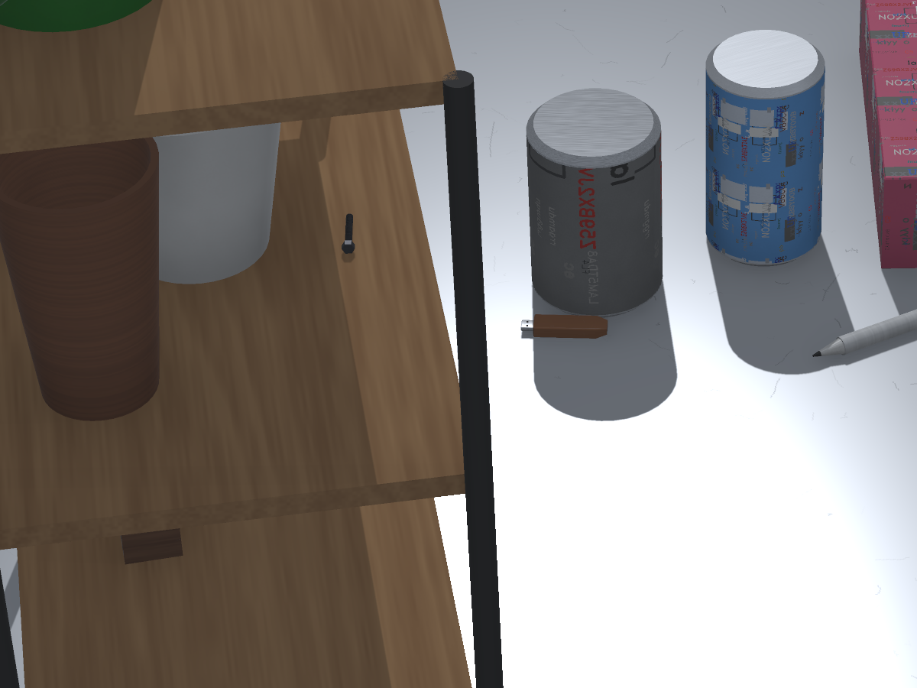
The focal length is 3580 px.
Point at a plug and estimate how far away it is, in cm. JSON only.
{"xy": [566, 326], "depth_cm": 198.4}
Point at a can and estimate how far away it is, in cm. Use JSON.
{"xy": [764, 147], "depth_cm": 197.6}
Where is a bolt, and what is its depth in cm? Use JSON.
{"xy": [348, 241], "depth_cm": 144.7}
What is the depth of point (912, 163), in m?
2.00
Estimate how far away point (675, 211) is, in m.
2.08
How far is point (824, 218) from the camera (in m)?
2.07
